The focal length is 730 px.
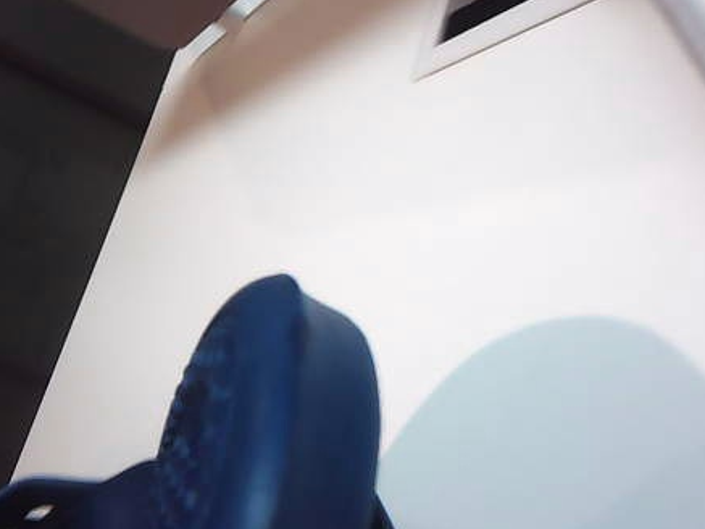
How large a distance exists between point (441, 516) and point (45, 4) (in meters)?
3.00

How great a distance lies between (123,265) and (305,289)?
34.9 cm

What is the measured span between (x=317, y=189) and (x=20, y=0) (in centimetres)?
280.0

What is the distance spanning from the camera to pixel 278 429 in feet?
0.26

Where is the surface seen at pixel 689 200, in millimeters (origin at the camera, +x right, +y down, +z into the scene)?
(86, -16, 195)

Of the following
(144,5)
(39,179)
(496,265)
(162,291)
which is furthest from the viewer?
(39,179)

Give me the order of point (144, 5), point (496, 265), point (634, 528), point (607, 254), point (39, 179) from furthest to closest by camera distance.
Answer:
point (39, 179), point (144, 5), point (496, 265), point (607, 254), point (634, 528)

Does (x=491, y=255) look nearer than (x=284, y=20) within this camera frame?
Yes

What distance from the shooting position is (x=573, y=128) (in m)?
0.24

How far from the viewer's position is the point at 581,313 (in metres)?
0.21

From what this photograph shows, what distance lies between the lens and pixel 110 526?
34.6 centimetres

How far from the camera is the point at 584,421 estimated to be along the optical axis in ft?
0.64

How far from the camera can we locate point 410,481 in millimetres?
239

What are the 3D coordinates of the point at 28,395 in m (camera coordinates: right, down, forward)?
(-1.200, 0.487, 2.657)

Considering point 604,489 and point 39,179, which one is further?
point 39,179

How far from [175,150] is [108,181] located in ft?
7.83

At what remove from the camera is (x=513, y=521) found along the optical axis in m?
0.20

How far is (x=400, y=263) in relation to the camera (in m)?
0.29

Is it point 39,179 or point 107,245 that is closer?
point 107,245

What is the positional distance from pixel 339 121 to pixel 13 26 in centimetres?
274.6

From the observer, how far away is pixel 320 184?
1.234 ft

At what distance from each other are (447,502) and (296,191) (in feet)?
0.71

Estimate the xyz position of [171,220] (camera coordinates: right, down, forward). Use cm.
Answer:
(-14.3, -3.5, 57.2)
